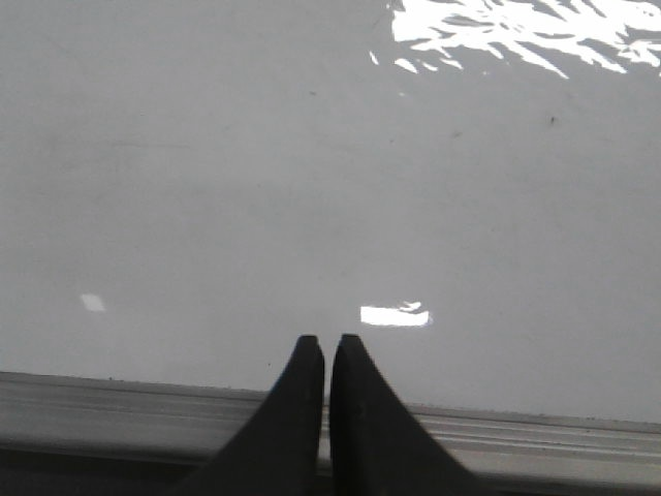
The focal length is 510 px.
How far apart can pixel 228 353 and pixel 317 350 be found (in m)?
0.068

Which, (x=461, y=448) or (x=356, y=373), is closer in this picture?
(x=356, y=373)

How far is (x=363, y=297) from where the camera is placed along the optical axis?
163mm

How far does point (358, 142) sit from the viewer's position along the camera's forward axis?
0.545 ft

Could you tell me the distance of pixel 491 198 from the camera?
165mm

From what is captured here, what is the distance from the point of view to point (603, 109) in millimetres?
171

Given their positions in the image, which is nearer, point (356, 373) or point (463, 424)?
point (356, 373)

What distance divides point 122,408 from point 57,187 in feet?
0.239

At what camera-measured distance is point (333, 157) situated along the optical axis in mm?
166

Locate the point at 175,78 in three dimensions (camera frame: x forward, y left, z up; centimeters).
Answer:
(16.7, 5.1, 4.9)

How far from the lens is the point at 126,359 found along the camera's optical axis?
0.161 metres

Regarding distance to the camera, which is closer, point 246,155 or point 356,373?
point 356,373

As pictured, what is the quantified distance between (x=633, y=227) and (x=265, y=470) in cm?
14.8

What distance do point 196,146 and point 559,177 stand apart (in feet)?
0.387

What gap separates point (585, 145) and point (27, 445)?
0.624 feet

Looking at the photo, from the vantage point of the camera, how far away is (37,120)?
0.167 metres

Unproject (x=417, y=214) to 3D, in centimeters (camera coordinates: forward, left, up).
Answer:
(16.5, -2.8, 0.4)

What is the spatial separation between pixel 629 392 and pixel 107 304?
167mm

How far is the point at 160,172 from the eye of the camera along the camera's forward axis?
166 mm

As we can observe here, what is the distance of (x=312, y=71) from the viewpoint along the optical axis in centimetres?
16.7

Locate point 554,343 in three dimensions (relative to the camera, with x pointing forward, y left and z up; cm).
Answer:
(16.2, -7.0, -3.7)
